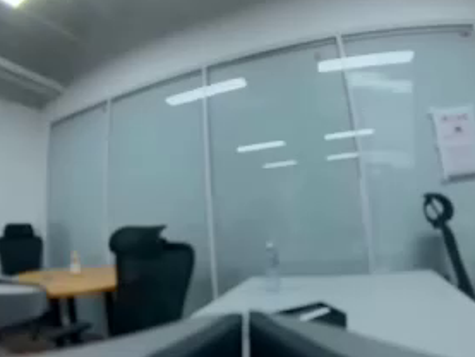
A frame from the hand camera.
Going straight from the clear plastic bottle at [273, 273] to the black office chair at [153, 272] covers 57.4 centimeters.
